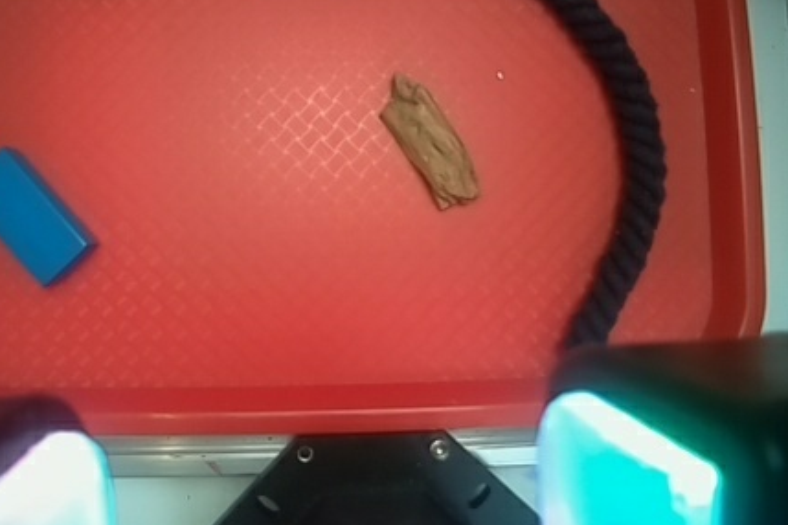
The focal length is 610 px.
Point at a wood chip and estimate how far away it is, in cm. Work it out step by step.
Pixel: (432, 144)
Edges: (392, 85), (468, 200)
Span in pixels = √((468 − 392)² + (200 − 85)²) = 138 px
Physical span ≈ 6.2 cm
Depth = focal length × physical span / span in pixels = 610 × 6.2 / 138 = 27.4 cm
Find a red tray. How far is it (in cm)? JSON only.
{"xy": [230, 380], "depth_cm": 27.7}
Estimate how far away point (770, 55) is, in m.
0.293
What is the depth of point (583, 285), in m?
0.283
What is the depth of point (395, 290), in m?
0.280
